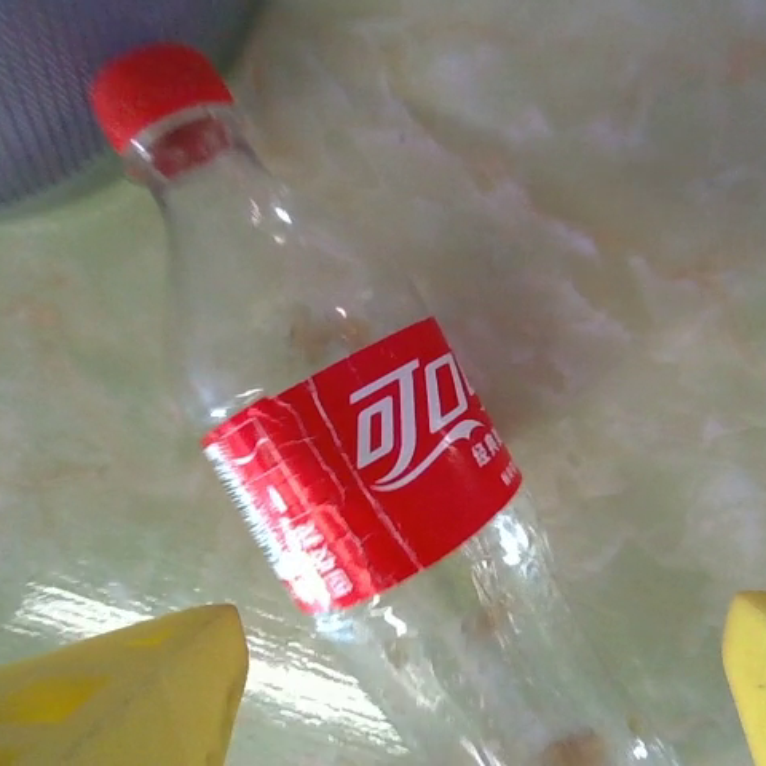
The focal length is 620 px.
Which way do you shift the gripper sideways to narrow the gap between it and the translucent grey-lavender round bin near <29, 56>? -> Left
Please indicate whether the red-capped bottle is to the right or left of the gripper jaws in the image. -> Left
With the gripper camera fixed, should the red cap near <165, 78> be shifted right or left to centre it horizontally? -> Right
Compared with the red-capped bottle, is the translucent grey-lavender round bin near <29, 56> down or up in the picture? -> Up
